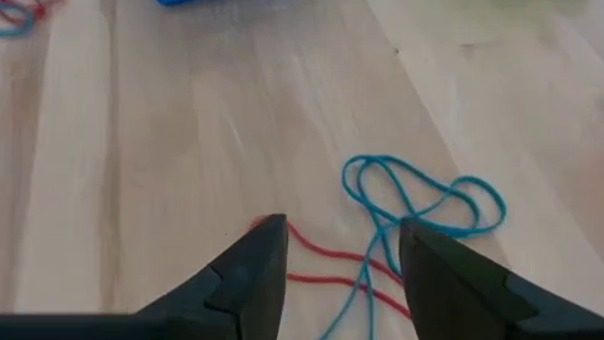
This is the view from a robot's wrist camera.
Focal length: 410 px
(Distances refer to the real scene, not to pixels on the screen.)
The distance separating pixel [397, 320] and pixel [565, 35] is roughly 24.8cm.
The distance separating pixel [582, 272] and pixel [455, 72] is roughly 14.2cm.
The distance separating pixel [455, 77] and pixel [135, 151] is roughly 20.8cm.
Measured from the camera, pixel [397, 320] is 18.7cm away.
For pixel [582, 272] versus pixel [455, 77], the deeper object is pixel [455, 77].
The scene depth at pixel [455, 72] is 27.1cm.
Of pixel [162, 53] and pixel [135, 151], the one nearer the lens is pixel [135, 151].
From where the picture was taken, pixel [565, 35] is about 29.1cm away.
